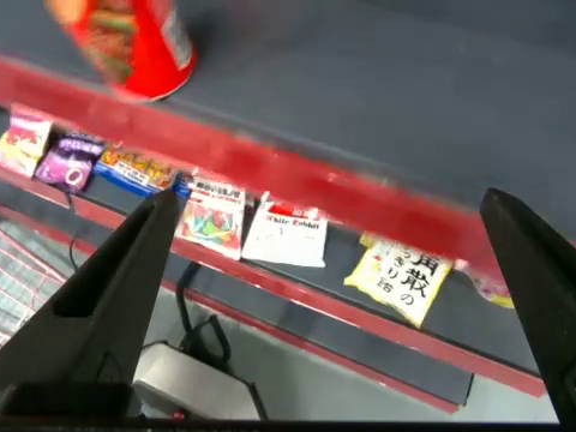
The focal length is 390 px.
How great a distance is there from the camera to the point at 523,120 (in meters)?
0.245

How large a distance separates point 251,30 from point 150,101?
94 millimetres

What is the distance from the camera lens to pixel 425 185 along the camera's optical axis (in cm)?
23.2

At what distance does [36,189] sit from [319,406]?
2.715 feet

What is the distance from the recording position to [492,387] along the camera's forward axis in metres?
0.996

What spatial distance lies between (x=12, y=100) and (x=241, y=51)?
19.6 cm

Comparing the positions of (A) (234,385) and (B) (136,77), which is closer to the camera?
(B) (136,77)

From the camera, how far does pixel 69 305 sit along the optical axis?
0.082 meters

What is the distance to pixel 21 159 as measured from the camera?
2.614 feet

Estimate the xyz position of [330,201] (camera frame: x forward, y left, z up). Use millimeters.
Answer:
(254, -28, 9)

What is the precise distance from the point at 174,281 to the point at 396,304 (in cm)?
69.7

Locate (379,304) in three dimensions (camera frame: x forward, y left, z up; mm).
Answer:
(617, -145, -139)

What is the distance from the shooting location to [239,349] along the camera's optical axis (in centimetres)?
107.9

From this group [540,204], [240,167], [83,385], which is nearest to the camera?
[83,385]

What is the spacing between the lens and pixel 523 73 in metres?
0.261

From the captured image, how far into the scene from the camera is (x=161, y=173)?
2.362 feet

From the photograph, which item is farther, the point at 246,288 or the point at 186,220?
the point at 246,288

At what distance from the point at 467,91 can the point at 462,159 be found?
5.4cm

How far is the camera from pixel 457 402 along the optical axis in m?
0.916

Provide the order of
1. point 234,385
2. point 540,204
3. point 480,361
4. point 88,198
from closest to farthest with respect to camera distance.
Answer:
1. point 540,204
2. point 480,361
3. point 88,198
4. point 234,385

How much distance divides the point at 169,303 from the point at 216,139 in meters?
0.990

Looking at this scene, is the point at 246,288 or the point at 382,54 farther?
the point at 246,288

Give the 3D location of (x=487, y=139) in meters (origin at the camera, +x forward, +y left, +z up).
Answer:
(0.242, -0.124, 0.047)
